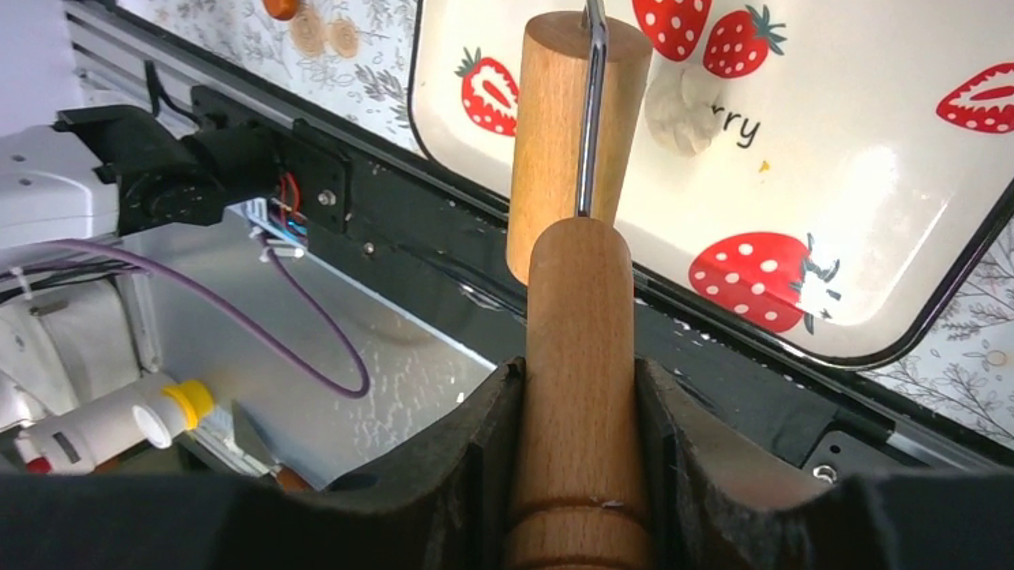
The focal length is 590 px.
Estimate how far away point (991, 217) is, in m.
0.28
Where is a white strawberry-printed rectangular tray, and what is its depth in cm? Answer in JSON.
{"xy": [897, 70], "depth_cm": 28.0}
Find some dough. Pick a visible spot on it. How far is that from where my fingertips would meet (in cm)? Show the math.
Where the fingertips would meet: pixel (579, 367), depth ≈ 14.9 cm
Dough: pixel (684, 124), depth ≈ 34.0 cm
Ahead = object depth - fingertip depth = 34.0 - 14.9 = 19.1 cm
Right of the fingertips ≈ 6.0 cm
Down from the fingertips ≈ -11.6 cm
Total distance = √(ahead² + right² + down²) = √(19.1² + 6.0² + (-11.6)²) = 23.1 cm
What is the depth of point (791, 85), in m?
0.30
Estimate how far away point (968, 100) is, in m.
0.27
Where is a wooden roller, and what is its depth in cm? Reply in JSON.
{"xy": [579, 554], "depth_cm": 10.1}
